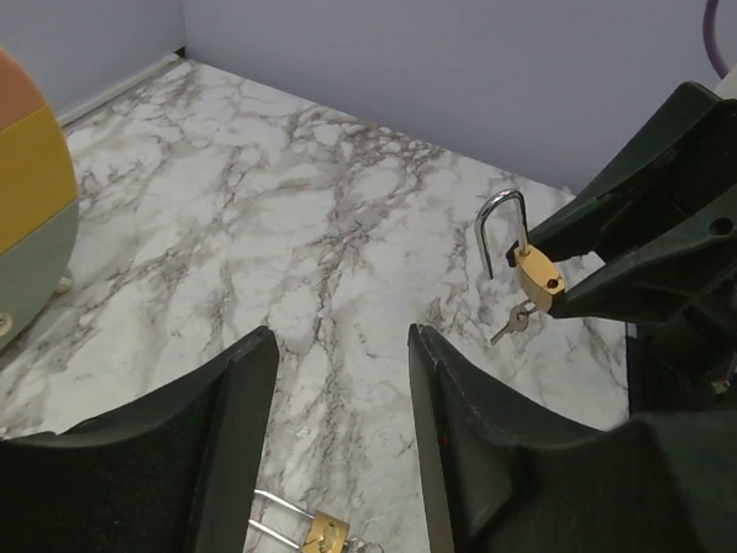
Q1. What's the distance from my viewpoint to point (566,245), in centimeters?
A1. Around 25.6 cm.

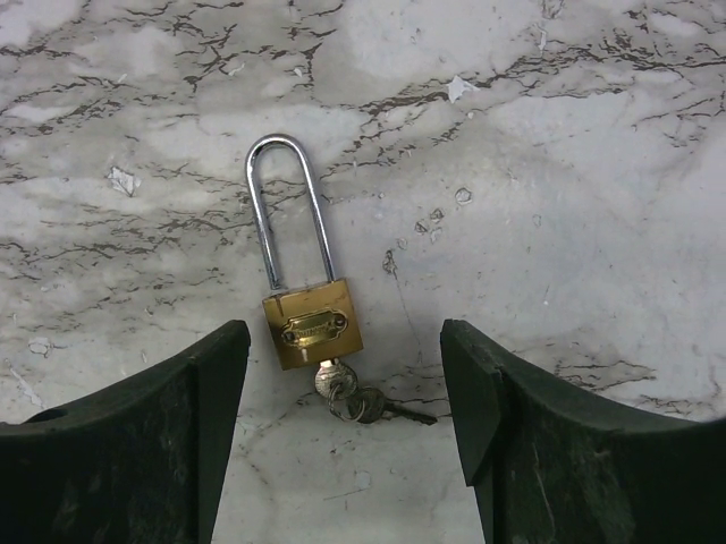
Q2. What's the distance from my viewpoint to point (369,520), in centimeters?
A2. Around 17.2 cm.

